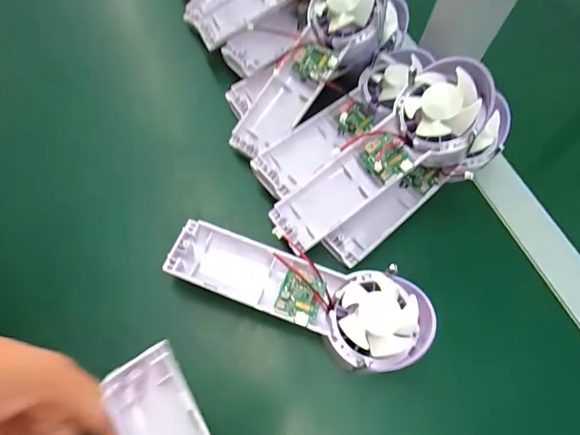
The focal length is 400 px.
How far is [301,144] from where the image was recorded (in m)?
0.334

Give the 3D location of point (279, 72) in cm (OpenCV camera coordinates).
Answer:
(-0.8, -12.2, 33.5)

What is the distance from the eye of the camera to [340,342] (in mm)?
255

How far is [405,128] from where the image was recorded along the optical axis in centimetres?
29.5

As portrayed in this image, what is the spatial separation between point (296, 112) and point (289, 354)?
193 millimetres

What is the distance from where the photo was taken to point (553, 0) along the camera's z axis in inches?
24.01

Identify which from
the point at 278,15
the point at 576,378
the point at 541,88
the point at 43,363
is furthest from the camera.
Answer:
the point at 541,88

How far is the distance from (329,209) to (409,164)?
68mm

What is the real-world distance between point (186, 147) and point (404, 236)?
73.6 cm

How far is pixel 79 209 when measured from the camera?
132.4 cm

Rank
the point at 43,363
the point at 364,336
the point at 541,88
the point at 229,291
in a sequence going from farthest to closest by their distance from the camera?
the point at 541,88 > the point at 229,291 > the point at 364,336 > the point at 43,363

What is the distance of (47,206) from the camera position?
141.6 cm

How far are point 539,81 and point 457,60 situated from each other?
0.617 metres

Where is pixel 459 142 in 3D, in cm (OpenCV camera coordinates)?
(11.7, -5.2, 27.7)

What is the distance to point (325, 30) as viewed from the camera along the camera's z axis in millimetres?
335

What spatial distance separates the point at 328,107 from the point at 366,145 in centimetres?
6.1

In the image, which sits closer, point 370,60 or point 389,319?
point 389,319

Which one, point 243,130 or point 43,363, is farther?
point 243,130

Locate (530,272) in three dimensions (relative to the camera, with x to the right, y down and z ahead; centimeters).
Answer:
(18.8, 4.3, 31.2)

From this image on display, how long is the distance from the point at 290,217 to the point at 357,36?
0.511 feet

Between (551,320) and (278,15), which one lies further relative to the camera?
(278,15)

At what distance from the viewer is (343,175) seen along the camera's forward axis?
12.09 inches

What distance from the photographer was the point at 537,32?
2.183 feet
